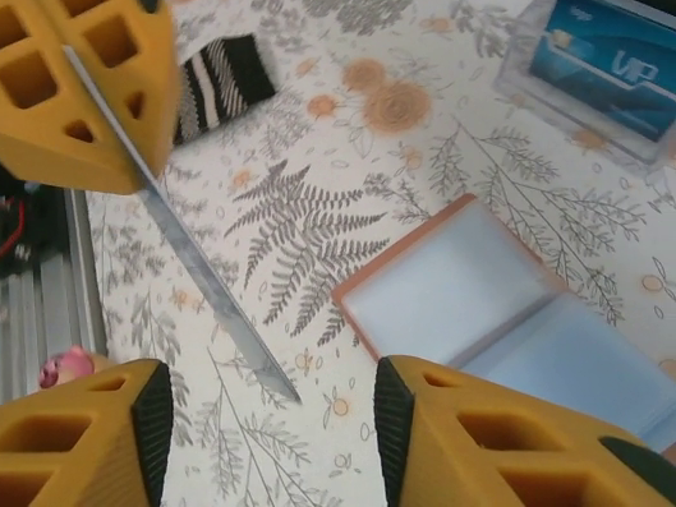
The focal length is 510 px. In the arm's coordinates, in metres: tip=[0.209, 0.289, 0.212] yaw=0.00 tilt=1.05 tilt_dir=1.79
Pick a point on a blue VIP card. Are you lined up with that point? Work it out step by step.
Blue VIP card: at (608, 47)
Going straight down, the gripper lands at: (412, 458)
Error right in the picture: about 0.141 m
Error up in the picture: about 0.193 m
Picture right, in the arm's axes = (cos(yaw), sin(yaw)) = (cos(0.00), sin(0.00)) = (1.000, 0.000)
Picture up, in the arm's axes = (-sin(yaw), cos(yaw)) = (0.000, 1.000)
Move = error right * picture right + error up * picture up = 0.141 * (1.000, 0.000) + 0.193 * (0.000, 1.000) = (0.141, 0.193) m
Goal = tip + move = (0.209, 0.289) + (0.141, 0.193) = (0.350, 0.482) m
Length of the move = sqrt(0.141^2 + 0.193^2) = 0.239 m
Lined up (within 0.02 m)? 0.239 >= 0.02, so no
